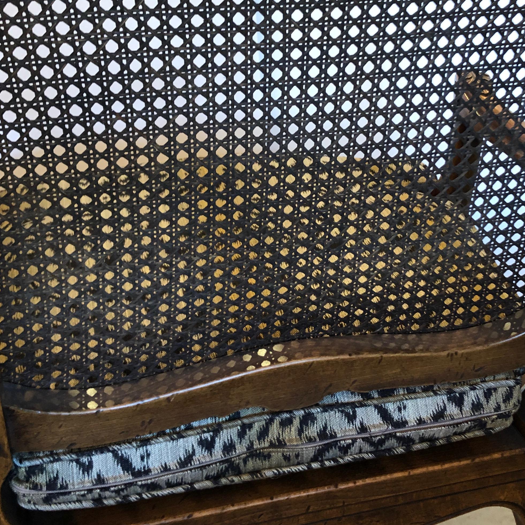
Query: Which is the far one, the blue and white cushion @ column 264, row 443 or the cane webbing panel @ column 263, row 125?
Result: blue and white cushion
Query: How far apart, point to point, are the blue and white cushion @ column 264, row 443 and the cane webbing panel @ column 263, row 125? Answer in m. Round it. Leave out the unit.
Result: 0.29
